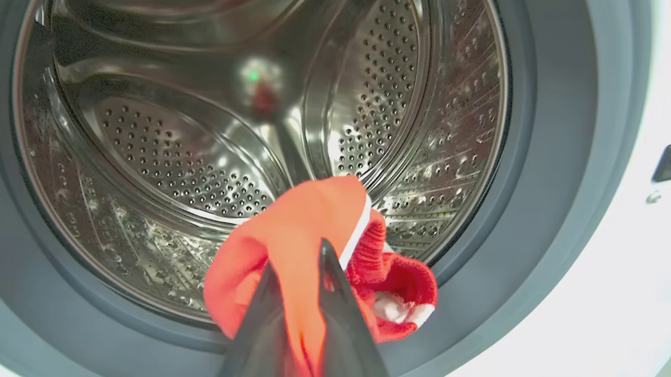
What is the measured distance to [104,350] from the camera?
0.188 m

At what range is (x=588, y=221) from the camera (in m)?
0.194

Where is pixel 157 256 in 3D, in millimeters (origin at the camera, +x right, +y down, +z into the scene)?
(-231, 90, 430)

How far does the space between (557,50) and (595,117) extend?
0.037 meters

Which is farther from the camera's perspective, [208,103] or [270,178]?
[270,178]

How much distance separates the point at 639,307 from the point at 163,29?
0.500 metres

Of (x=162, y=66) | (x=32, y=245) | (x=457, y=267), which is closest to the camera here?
(x=32, y=245)

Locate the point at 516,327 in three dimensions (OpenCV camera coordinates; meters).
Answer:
(0.123, 0.095, 0.238)

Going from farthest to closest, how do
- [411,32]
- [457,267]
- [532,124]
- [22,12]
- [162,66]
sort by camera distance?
[411,32]
[162,66]
[457,267]
[532,124]
[22,12]

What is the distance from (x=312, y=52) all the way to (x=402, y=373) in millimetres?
361

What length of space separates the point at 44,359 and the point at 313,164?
0.400 m

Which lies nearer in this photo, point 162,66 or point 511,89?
point 511,89

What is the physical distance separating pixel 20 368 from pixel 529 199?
0.968 ft

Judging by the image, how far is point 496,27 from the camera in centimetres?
20.6

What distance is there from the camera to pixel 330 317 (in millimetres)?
68

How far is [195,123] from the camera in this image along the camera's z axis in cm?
45.1

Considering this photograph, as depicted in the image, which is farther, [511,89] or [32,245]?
[511,89]

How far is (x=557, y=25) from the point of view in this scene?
0.158 meters

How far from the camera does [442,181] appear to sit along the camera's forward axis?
46.6 cm

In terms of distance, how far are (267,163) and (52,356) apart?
0.373 metres

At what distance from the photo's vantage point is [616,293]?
0.781ft

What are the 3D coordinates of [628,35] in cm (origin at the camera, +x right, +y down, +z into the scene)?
(12.0, -6.3, 14.1)

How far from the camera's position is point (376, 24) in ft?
1.449
